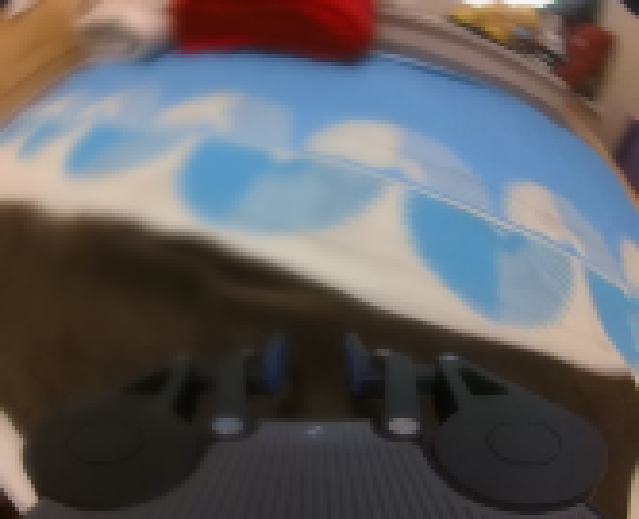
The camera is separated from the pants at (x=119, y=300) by 20.7 cm.
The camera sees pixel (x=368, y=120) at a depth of 46.6 cm.
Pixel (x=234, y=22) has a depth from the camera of 56.5 cm.
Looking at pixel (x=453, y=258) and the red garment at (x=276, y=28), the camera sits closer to pixel (x=453, y=258).
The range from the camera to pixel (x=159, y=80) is 57.0 cm.
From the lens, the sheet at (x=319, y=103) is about 49.1 cm away.
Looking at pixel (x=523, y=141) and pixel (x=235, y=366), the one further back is pixel (x=523, y=141).
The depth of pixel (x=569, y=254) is 32.6 cm.
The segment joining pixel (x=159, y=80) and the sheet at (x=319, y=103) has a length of 45.5 cm.
